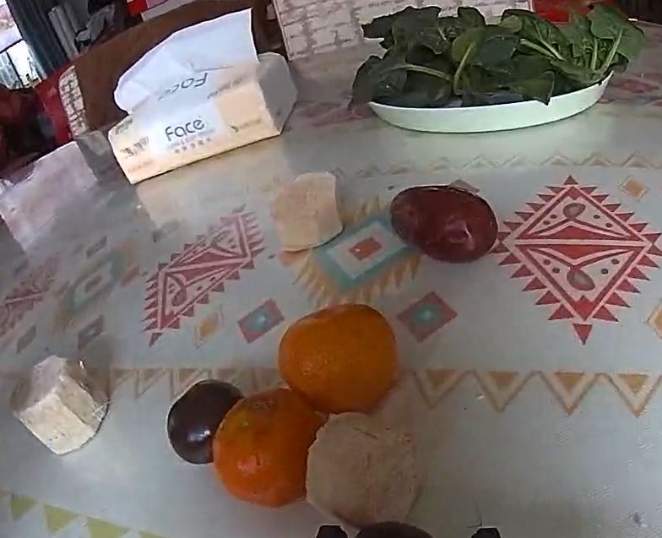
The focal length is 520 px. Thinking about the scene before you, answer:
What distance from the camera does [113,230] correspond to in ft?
1.207

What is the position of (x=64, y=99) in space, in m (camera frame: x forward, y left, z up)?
(0.993, 0.580, 0.404)

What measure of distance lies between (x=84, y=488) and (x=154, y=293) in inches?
4.58

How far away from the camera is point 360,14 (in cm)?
79.4

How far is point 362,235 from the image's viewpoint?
24.5 cm

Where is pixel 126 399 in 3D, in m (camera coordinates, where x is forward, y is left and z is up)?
(0.209, 0.090, -0.051)

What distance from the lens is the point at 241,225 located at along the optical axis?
0.294 m

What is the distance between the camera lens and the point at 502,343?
0.166 meters

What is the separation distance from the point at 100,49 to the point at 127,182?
667mm

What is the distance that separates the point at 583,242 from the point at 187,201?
0.259m

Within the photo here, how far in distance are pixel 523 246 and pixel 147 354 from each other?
172 millimetres

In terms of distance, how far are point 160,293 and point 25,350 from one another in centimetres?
10.7

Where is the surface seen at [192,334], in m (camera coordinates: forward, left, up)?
(0.227, 0.063, -0.027)

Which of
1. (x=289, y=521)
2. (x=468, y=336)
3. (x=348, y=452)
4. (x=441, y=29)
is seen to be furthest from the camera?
(x=441, y=29)

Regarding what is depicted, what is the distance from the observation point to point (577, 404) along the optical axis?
0.138 meters

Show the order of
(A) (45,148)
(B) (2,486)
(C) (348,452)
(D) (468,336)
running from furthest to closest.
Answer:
(A) (45,148), (B) (2,486), (D) (468,336), (C) (348,452)

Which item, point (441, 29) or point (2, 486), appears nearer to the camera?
point (2, 486)

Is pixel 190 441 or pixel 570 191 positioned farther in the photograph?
pixel 570 191

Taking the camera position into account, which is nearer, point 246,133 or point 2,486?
point 2,486

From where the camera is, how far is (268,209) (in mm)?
298

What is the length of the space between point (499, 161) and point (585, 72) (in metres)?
0.082

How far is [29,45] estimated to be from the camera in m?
5.580

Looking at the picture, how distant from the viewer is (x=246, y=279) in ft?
0.807
